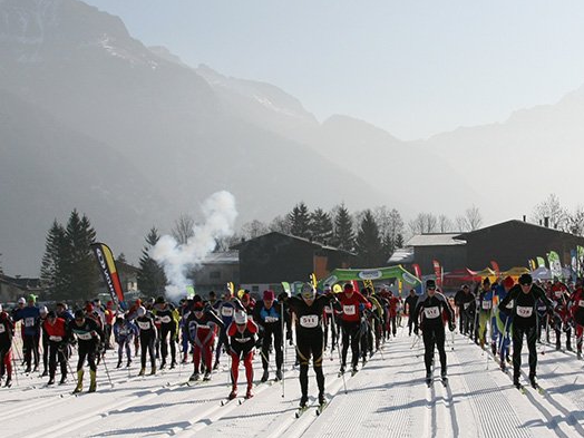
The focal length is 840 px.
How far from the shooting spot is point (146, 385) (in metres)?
18.0

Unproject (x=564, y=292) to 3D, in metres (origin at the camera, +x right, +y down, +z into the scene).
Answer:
(7.58, 2.05, 23.09)

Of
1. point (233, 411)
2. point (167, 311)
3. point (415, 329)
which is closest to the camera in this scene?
point (233, 411)

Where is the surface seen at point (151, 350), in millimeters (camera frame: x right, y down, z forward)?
(-3416, 3201, 20518)

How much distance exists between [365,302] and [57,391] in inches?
272

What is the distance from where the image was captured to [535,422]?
10.5m

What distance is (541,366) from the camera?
717 inches

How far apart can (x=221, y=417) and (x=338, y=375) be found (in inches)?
255

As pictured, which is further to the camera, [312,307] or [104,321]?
[104,321]

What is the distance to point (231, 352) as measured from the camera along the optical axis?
15.2 m

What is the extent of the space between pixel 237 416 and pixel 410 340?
2162 cm

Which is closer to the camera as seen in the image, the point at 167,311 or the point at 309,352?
the point at 309,352

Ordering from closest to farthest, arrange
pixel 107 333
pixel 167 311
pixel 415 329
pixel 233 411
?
1. pixel 233 411
2. pixel 415 329
3. pixel 167 311
4. pixel 107 333

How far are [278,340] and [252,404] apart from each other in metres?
2.83

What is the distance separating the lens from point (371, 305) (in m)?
24.8

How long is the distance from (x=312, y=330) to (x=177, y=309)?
461 inches

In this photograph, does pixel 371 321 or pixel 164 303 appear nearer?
pixel 164 303

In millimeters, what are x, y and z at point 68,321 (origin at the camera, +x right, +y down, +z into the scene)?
(-4896, 2256, 18611)

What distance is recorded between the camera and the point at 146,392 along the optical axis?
16.3m

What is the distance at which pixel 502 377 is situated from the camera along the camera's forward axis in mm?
16037

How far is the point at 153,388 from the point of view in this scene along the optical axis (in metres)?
17.1

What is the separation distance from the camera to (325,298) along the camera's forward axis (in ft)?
45.6

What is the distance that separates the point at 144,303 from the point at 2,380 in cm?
431
